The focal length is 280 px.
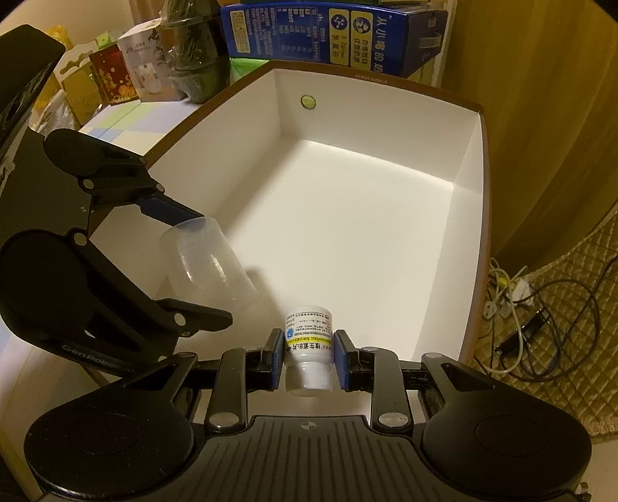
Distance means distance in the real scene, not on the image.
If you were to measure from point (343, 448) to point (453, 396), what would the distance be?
0.033 metres

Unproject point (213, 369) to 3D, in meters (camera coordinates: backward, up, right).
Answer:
(-0.087, -0.033, -0.030)

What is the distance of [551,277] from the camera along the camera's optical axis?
50.8 centimetres

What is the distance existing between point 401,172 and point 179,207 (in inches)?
10.25

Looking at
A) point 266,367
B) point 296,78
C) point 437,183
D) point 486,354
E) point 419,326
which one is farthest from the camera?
point 486,354

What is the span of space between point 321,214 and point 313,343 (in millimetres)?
191

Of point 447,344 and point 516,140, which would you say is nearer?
point 447,344

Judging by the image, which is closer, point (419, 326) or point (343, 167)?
point (419, 326)

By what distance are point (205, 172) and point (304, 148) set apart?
149 mm

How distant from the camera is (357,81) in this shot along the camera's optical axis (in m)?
0.264

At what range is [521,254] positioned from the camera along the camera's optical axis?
647 mm

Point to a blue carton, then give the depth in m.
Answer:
(331, 34), 0.260 m

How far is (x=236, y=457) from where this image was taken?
0.046m

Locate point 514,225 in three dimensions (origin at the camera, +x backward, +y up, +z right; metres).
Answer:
(-0.592, 0.108, 0.526)

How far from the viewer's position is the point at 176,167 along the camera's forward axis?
22.6 cm

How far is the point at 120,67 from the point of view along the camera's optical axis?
1.416 ft

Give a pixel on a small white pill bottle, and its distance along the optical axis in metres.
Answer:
(309,343), 0.133 metres

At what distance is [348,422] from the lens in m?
0.057

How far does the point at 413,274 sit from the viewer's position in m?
0.259
